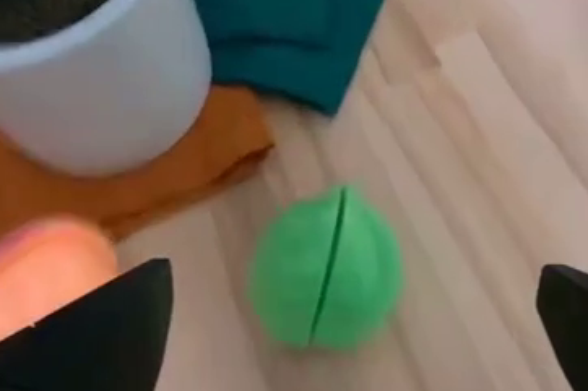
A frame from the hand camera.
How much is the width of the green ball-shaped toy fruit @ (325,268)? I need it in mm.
roughly 51 mm

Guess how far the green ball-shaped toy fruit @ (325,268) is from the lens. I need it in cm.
roughly 15.0 cm

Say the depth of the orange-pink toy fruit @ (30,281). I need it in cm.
roughly 15.3 cm

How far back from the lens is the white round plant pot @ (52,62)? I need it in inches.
roughly 6.1 in

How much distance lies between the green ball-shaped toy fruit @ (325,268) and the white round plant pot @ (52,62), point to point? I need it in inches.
roughly 3.9 in

